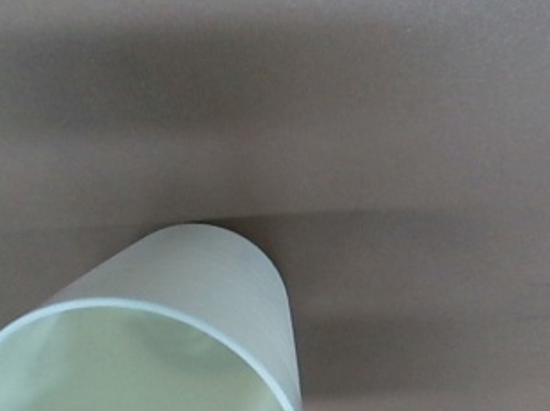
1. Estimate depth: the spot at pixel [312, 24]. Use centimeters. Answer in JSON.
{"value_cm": 19}
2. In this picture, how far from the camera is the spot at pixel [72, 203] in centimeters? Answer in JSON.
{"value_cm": 21}
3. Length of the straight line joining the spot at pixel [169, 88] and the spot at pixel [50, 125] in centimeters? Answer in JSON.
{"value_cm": 4}
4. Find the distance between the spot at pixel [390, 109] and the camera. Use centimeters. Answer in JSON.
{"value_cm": 20}
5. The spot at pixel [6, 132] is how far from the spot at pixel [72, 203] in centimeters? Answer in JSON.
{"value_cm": 3}
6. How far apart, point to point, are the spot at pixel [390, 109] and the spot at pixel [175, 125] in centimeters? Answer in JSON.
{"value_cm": 6}
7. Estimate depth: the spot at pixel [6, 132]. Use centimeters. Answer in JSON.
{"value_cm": 21}
